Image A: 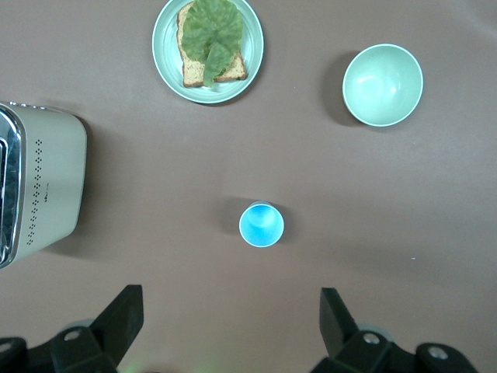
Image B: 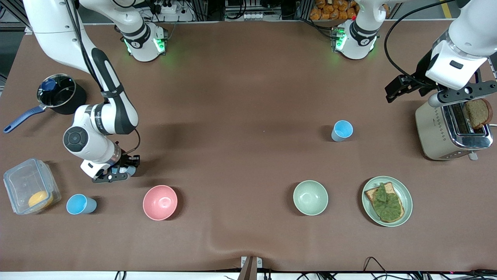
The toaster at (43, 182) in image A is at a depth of 46.7 cm.
